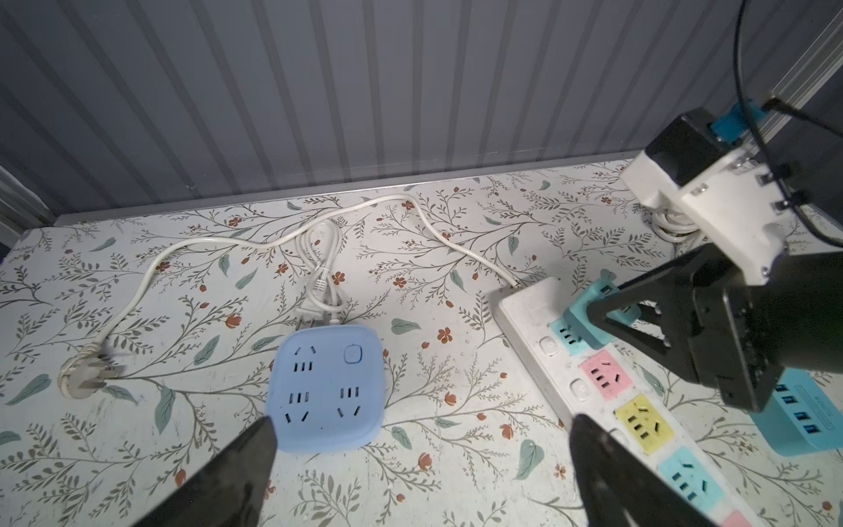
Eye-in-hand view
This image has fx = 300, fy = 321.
In the picture, if the blue square socket block @ (326,394) slid a little to the right, would the sideways gap between the blue square socket block @ (326,394) and the white power strip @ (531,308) widen?
no
With zero at the image's left edge, would a horizontal ruler reading at the blue square socket block @ (326,394) exceed one at the white power strip?
no
